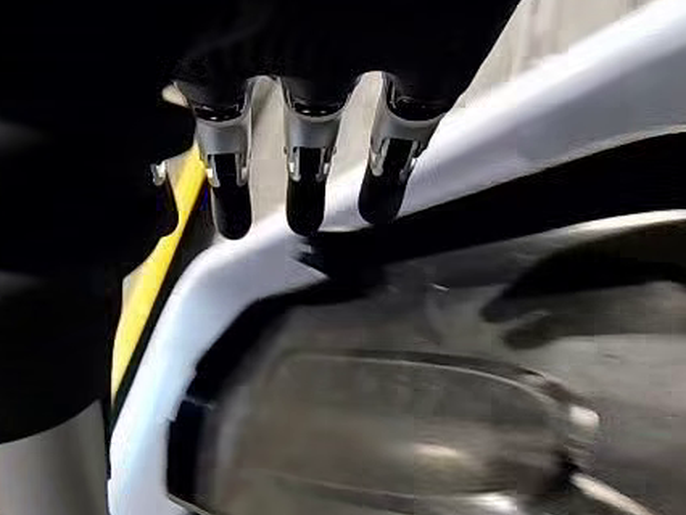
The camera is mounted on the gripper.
The spot at 53,288 sits 2.4 inches from the camera.
The spot at 100,409 appears at a camera distance of 3.0 inches.
Going straight from the spot at 53,288 to the spot at 100,409 covers 1.1 inches.
